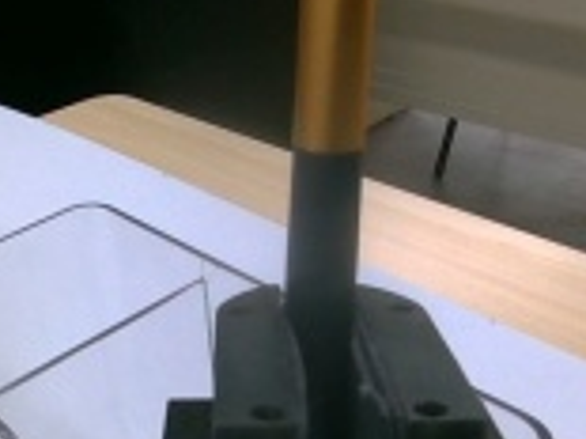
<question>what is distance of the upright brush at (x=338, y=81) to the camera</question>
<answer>3.6 in</answer>
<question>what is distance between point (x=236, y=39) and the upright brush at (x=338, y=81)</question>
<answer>47.3 in</answer>
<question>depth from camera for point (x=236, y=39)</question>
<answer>49.6 in</answer>
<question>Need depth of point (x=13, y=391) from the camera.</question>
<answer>5.8 in</answer>
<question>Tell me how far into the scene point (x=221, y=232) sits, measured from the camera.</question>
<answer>15.3 in</answer>
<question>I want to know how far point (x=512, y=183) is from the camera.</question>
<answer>74.6 in</answer>
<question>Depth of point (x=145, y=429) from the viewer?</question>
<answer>7.3 in</answer>
